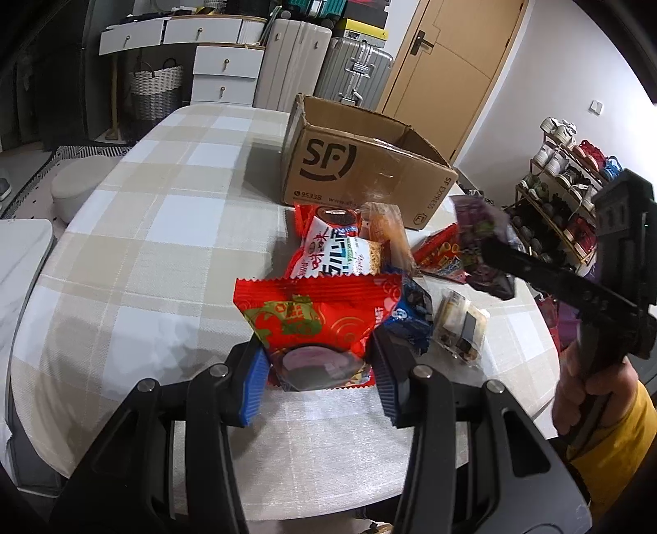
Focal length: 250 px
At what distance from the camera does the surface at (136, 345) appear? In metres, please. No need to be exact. 0.16m
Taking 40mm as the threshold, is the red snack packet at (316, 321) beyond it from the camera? yes
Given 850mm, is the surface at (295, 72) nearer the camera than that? no
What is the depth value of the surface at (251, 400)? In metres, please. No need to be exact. 0.07m
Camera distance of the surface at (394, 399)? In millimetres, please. 67mm
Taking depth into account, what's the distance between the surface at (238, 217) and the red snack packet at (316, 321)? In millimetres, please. 235mm
